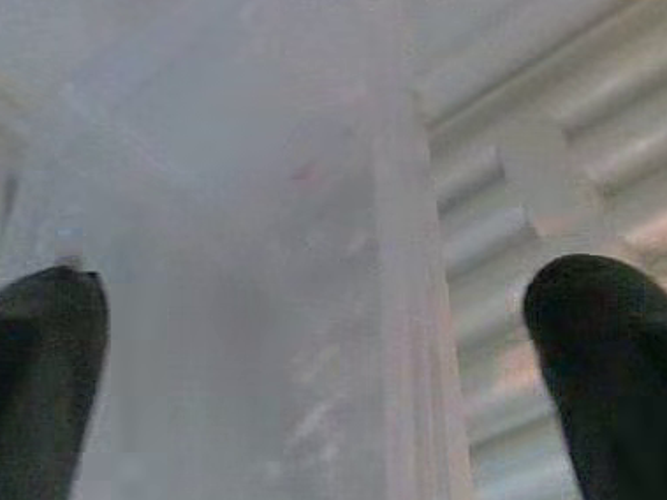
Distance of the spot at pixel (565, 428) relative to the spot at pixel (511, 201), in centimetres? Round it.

Just about 23 cm.

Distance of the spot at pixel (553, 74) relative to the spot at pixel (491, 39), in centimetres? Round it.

Just about 4 cm.

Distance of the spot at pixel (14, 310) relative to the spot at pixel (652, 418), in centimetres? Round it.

Just about 7 cm.

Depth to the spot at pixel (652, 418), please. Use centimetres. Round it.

Roughly 7 cm from the viewpoint.

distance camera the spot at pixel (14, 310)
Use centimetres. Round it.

7 cm, roughly.

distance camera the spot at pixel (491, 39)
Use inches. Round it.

That's 11 in.

